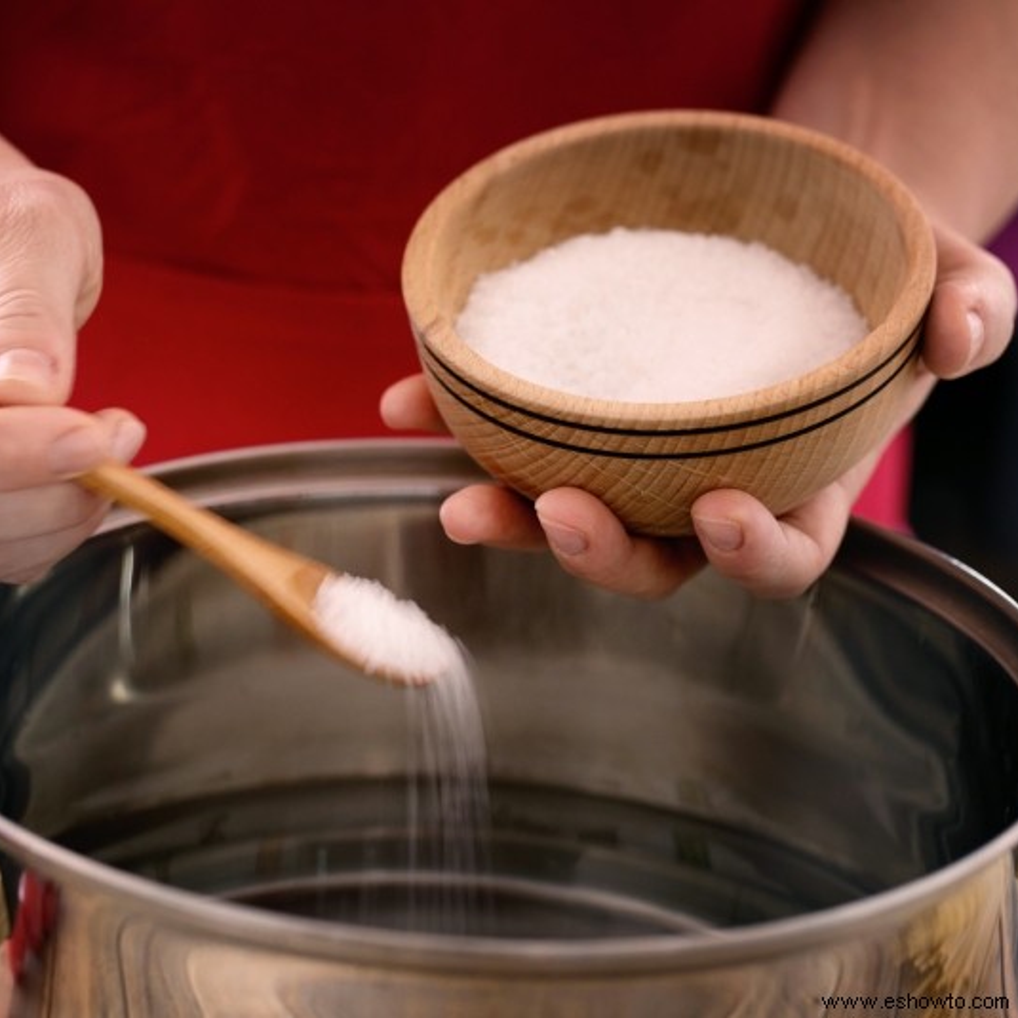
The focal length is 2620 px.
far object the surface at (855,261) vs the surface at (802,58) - The surface at (802,58).
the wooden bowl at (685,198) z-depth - 67.3cm.
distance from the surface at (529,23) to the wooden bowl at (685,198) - 9.5cm.
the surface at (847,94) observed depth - 74.8cm.
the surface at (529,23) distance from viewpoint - 74.0cm.
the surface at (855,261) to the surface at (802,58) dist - 15.0cm.
